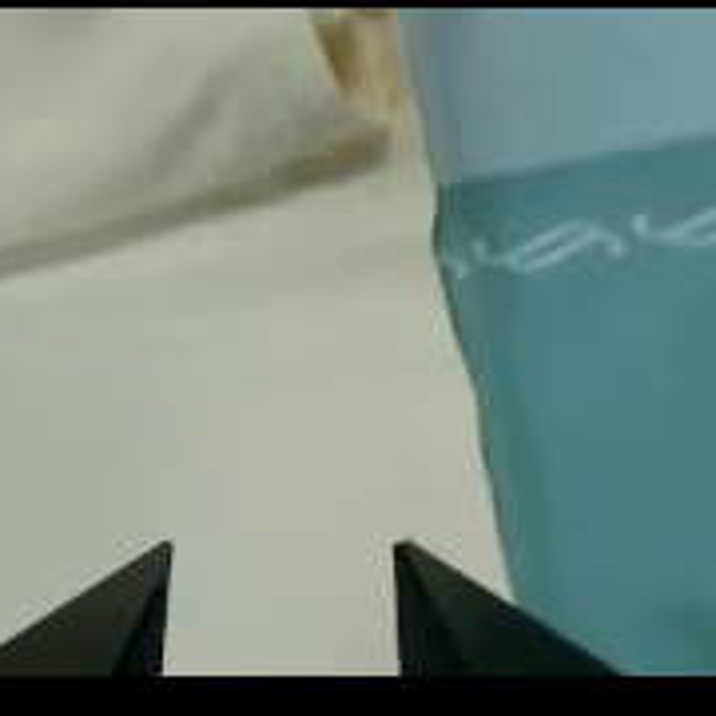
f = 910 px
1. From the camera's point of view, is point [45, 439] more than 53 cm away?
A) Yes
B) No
B
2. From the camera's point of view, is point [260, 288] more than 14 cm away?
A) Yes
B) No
A
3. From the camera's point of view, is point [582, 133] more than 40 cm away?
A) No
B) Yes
A
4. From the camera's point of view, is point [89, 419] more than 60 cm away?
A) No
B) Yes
A
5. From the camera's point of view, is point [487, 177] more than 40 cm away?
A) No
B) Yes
A
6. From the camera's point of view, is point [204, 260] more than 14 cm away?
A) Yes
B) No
A
